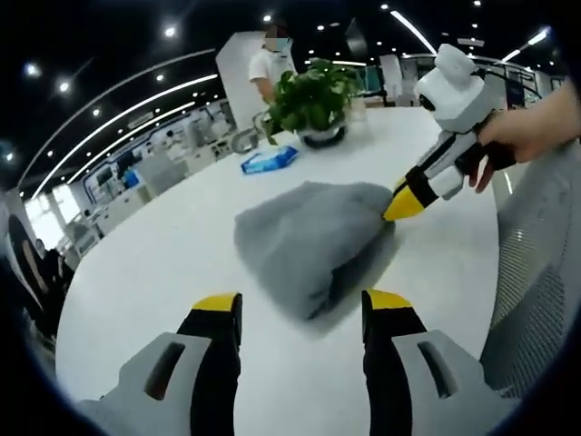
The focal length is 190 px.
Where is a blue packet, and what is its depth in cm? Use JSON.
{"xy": [270, 160], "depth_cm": 55.2}
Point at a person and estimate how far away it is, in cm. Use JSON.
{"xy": [270, 64], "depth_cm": 117.1}
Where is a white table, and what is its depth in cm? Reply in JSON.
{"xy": [163, 245], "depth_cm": 35.8}
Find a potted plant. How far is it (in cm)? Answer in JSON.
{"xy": [312, 100], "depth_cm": 50.7}
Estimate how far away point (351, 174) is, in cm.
39.6
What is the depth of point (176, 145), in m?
4.286
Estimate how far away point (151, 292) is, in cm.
23.5
